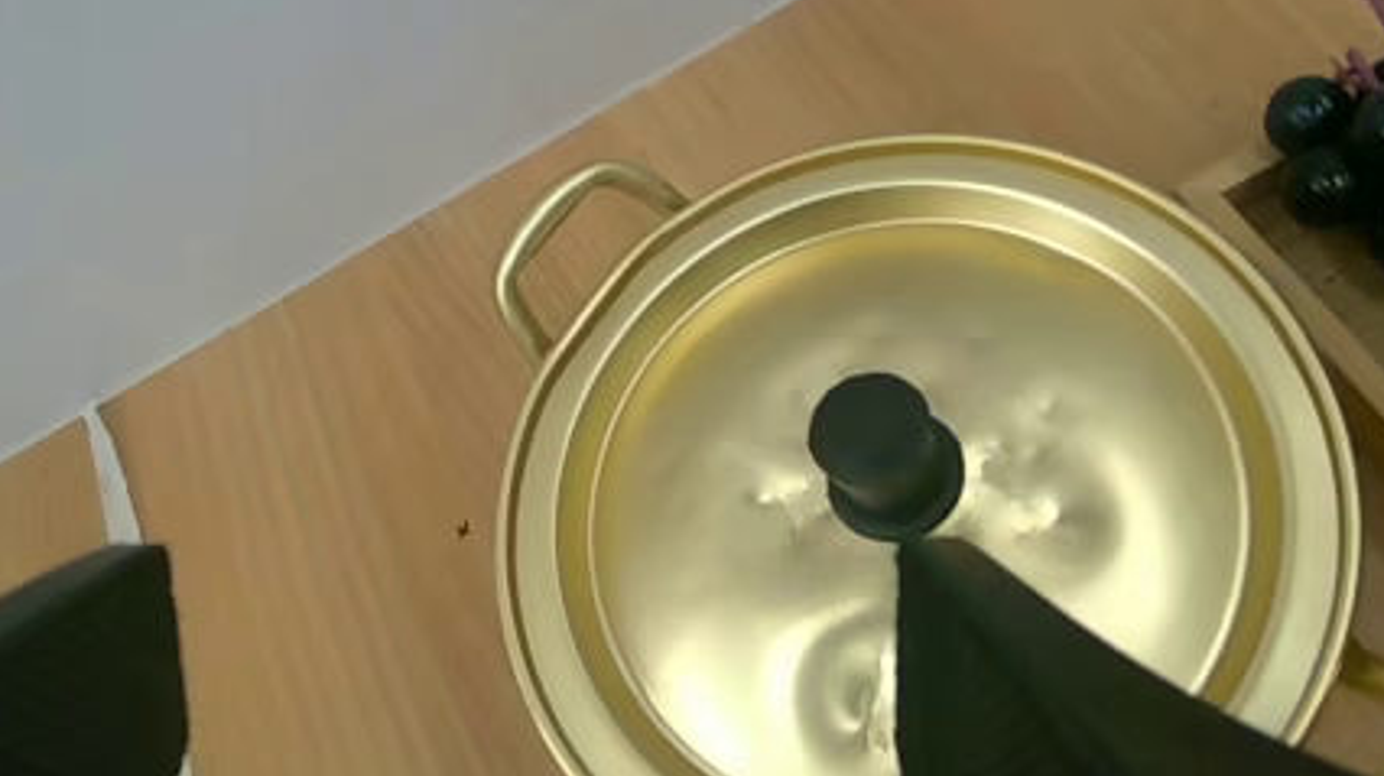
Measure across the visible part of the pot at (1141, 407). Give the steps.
Actual size ≈ 17.1 cm
Edges: (507, 632), (1330, 393)
Size in the image = √((1330 - 507)² + (632 - 393)²) = 857 px
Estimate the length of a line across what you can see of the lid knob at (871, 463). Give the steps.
Actual size ≈ 2.4 cm
Edges: (830, 484), (943, 427)
Size in the image = √((943 - 830)² + (484 - 427)²) = 127 px
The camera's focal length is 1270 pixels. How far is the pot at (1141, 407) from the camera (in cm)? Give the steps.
Depth = focal length · actual size / size in the image = 1270 · 17.1 / 857 = 25.3 cm
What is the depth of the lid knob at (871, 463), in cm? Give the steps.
Depth = focal length · actual size / size in the image = 1270 · 2.4 / 127 = 24.0 cm
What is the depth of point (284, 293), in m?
0.45
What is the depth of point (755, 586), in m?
0.26
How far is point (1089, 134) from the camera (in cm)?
37.6
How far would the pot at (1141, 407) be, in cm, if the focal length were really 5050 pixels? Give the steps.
Depth = focal length · actual size / size in the image = 5050 · 17.1 / 857 = 100.8 cm
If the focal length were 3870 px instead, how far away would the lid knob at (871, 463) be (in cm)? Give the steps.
Depth = focal length · actual size / size in the image = 3870 · 2.4 / 127 = 73.1 cm
